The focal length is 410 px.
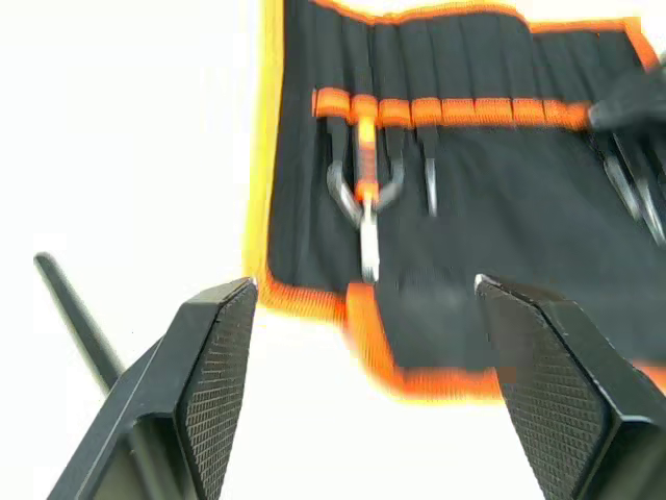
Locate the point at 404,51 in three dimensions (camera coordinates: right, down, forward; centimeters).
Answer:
(4.0, -10.9, 22.7)

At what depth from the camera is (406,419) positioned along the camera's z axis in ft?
0.495

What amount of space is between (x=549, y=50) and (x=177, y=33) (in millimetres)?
212

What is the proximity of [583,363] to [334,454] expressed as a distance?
0.349 feet

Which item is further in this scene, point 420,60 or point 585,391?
point 420,60

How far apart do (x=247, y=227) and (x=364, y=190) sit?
0.179 feet

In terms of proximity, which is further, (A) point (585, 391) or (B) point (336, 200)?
(B) point (336, 200)

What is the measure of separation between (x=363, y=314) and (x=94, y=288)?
11.3cm

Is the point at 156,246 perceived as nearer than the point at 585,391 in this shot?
No

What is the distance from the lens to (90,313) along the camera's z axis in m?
0.166

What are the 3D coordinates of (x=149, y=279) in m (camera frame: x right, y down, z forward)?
(-0.077, 0.013, 0.173)

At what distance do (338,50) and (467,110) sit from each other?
0.249 ft

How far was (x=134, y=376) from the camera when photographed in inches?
2.49

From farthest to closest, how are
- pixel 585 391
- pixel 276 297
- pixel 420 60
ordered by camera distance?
1. pixel 420 60
2. pixel 276 297
3. pixel 585 391

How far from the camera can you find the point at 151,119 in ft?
0.682

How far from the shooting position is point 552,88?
0.217 meters

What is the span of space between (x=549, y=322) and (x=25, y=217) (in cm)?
21.1

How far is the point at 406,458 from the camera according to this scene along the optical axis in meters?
0.145

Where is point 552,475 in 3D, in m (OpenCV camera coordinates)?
(0.038, 0.039, 0.071)

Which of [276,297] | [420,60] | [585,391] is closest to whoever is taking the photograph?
[585,391]

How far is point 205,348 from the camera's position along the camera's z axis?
68 millimetres

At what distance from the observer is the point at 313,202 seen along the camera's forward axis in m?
0.182

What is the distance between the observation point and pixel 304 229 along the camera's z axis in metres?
0.176
